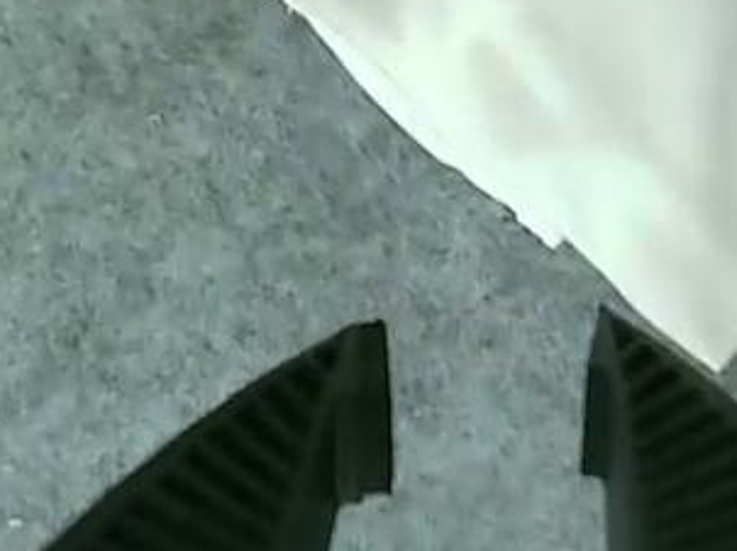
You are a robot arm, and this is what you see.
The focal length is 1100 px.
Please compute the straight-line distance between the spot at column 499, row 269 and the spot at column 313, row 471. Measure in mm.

Going straight from the spot at column 499, row 269 to the spot at column 313, row 471 covers 101 millimeters.

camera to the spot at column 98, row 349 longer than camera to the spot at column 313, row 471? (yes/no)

Yes.

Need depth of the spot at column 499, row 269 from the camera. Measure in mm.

The z-distance from the camera to the spot at column 499, row 269 is 203 millimeters.

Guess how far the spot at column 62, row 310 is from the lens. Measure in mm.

The spot at column 62, row 310 lies at roughly 216 millimeters from the camera.

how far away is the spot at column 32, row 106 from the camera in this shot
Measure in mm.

The spot at column 32, row 106 sits 199 millimeters from the camera.

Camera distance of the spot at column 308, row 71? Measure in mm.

The depth of the spot at column 308, row 71 is 191 millimeters.

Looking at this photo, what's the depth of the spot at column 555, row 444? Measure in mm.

Seen from the camera, the spot at column 555, row 444 lies at a depth of 217 millimeters.

